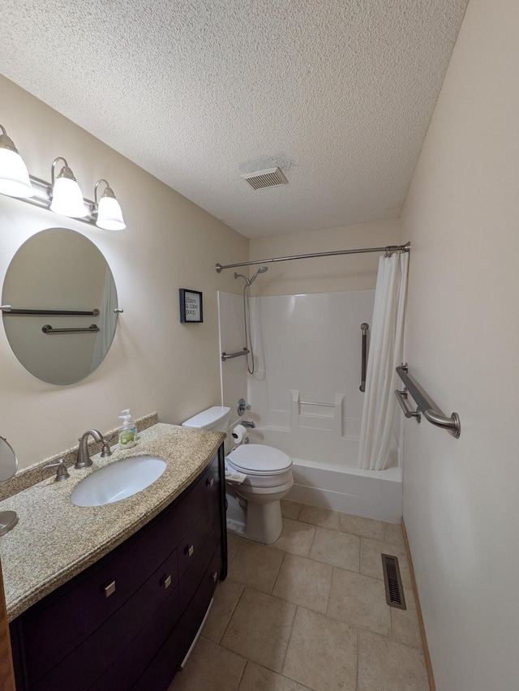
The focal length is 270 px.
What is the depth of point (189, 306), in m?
1.799
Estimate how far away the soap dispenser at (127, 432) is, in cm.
124.0
